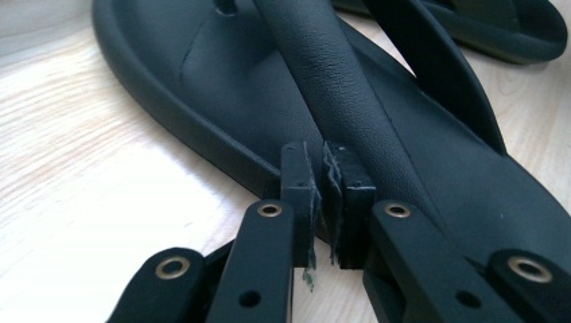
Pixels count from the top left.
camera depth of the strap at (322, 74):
90 millimetres
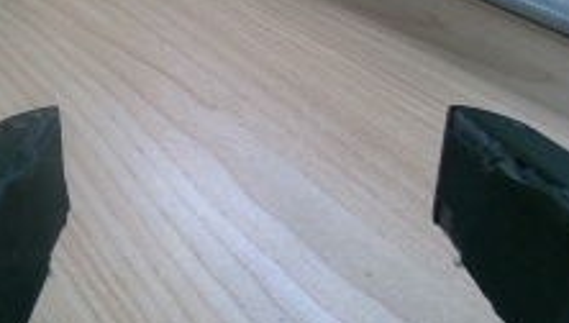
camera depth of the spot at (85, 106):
228 millimetres
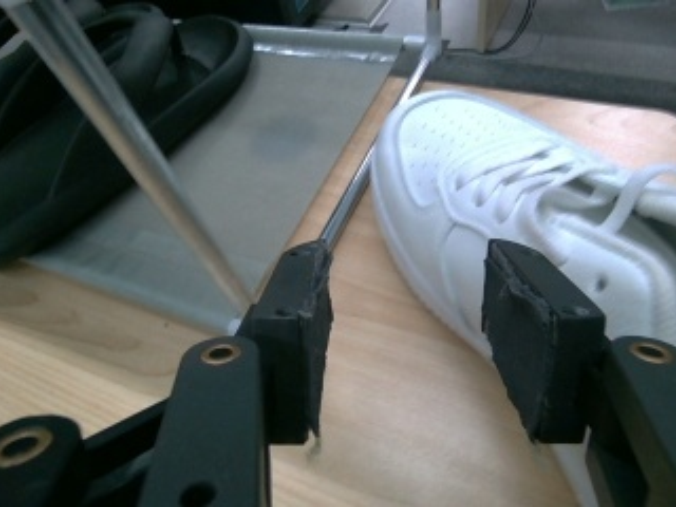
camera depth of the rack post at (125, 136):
121 millimetres
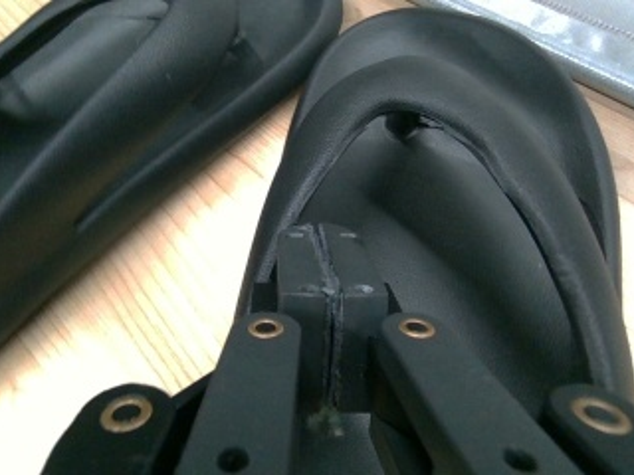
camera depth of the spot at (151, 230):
176 millimetres
